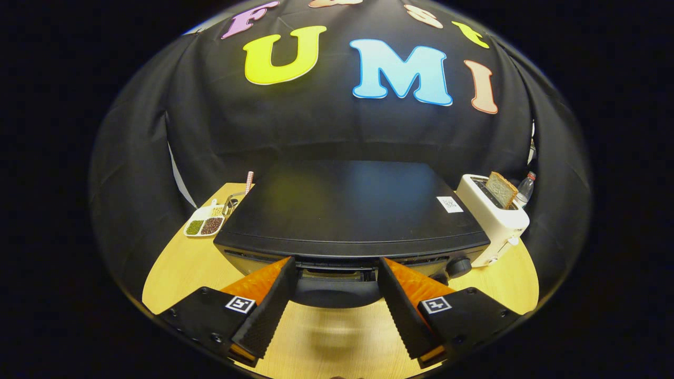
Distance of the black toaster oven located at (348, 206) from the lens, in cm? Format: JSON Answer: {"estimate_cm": 19.1}
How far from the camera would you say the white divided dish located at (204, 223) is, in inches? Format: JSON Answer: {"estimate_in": 13.7}
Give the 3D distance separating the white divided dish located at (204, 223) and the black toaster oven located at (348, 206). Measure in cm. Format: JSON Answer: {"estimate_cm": 42.8}
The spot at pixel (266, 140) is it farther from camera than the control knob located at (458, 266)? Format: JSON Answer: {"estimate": true}
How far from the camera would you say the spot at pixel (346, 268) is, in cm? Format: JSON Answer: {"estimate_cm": 13.6}
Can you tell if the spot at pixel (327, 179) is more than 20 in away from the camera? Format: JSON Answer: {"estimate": false}
